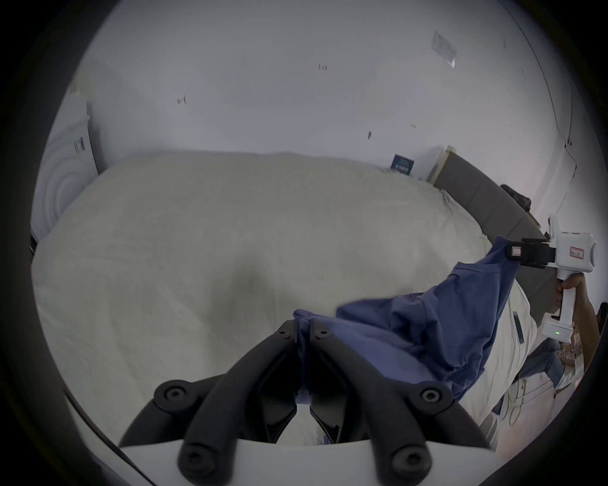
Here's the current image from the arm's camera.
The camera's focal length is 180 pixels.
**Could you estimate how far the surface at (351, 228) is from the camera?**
~464 millimetres.

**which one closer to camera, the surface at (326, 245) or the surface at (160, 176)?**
The surface at (326, 245).

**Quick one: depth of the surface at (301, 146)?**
~829 millimetres.

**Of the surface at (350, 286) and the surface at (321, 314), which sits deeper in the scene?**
The surface at (350, 286).

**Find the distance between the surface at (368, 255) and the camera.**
~409 millimetres.

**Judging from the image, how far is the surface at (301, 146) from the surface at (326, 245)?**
~662 millimetres.

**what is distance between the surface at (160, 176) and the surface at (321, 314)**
~708 millimetres.

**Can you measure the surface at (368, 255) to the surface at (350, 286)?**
~109 millimetres.

